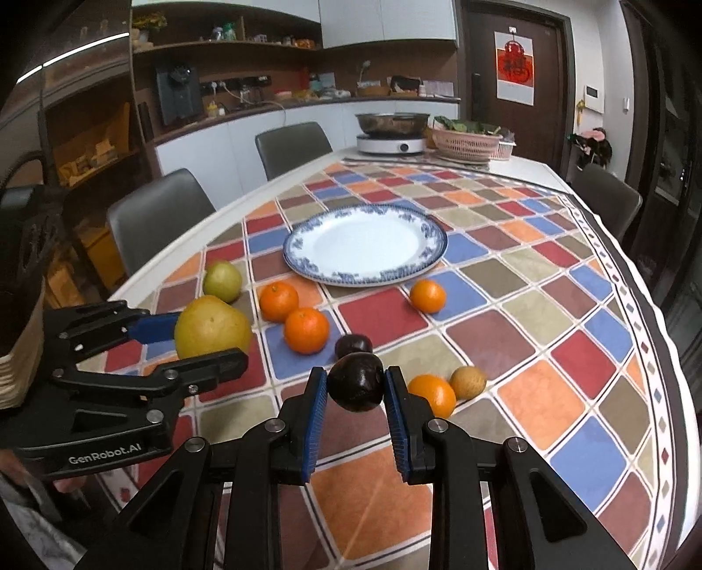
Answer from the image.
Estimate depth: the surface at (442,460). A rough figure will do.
About 6 centimeters.

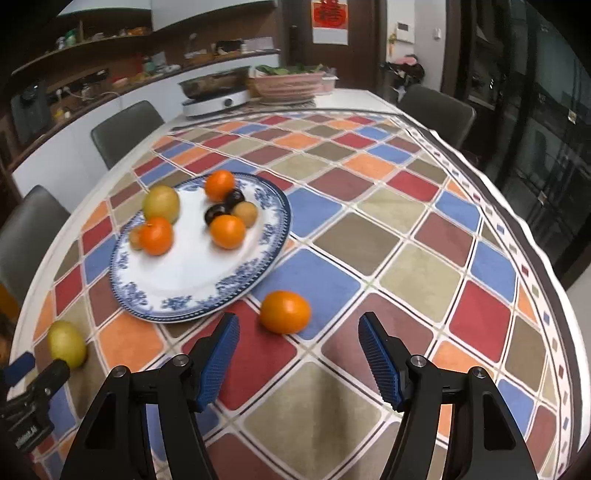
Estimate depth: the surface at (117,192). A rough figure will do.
About 33 centimeters.

